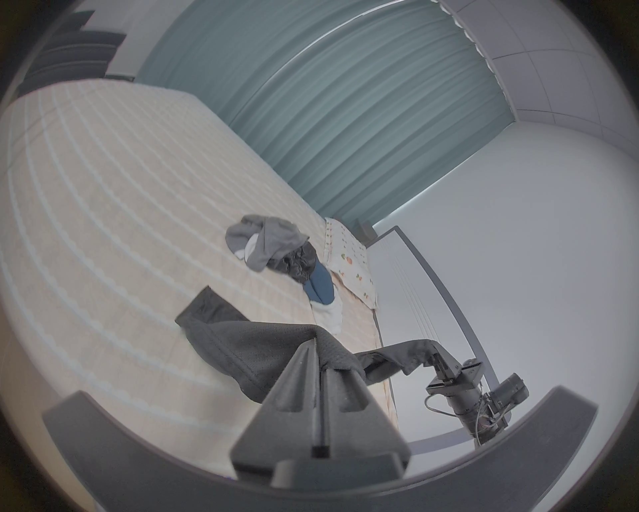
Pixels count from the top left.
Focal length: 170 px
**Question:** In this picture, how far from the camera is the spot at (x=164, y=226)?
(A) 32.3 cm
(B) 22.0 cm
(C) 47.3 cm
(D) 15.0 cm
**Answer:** A

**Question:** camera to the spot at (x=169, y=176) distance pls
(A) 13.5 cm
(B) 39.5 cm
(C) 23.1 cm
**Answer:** B

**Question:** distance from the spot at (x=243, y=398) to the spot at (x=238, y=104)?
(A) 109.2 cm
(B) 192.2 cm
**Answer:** B

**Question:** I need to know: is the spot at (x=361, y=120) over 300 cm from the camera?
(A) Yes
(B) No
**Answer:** B

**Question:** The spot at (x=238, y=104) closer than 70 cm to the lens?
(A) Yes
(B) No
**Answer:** B

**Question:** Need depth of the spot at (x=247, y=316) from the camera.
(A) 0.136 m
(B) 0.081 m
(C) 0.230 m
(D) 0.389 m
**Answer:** D

